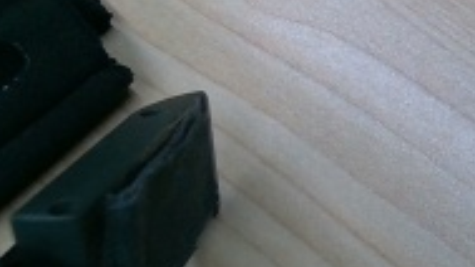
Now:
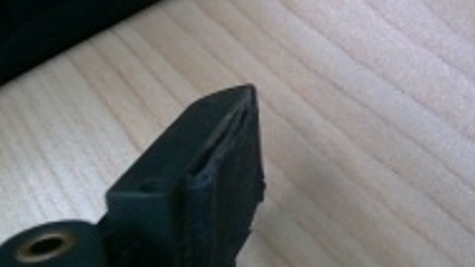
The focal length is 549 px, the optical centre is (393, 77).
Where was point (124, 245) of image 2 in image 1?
on the gripper
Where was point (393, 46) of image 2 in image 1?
[190, 26]
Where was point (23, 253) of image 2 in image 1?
on the gripper
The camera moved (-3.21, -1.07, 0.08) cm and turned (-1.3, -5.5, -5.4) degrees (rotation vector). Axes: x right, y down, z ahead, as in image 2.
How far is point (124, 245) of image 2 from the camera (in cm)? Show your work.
In image 1: it moves with the camera, so can't triangulate
Estimated depth ≈ 6.3 cm
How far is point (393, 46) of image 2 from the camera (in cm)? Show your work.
In image 1: (190, 26)
Lens distortion: small
Corrected for the turn = (190, 26) rotated by (1.3, 5.5, 5.4) degrees = (254, -1)
Disparity in x = 254 - 393 = -139 px
Pixels from centre = 254 - 393 = -139 px
Depth = (focal length · move right - pixels from centre · move ahead) / disparity = (549 · (-3.21) - (-139) · 0.08) / (-139) = (-1762.29 - (-11.12)) / (-139) = -1751.17 / (-139) = 12.6 cm
